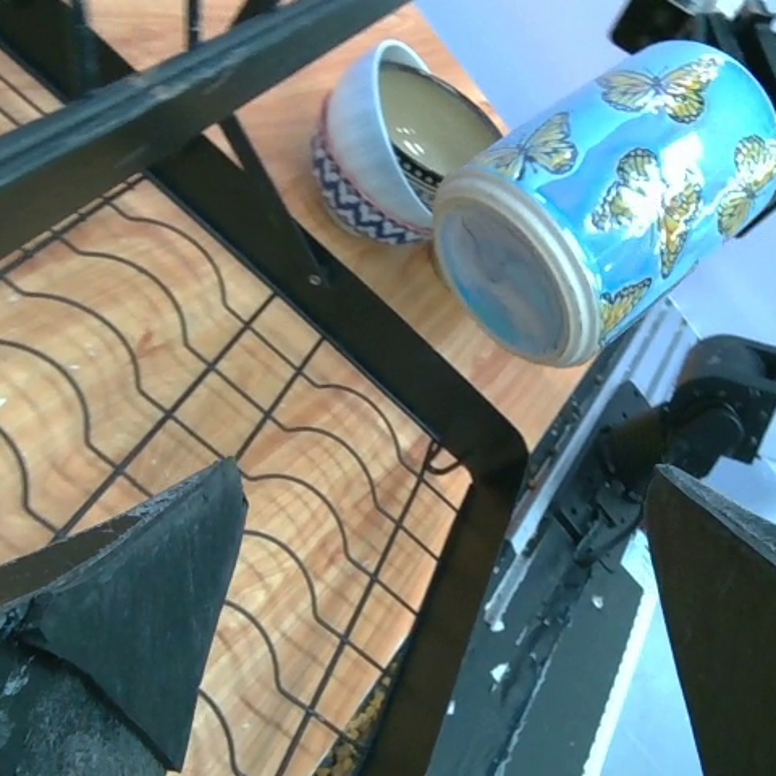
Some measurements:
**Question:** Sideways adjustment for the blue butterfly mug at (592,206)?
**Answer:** right by 4.8cm

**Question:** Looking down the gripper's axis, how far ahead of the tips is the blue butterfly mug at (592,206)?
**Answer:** 11.4cm

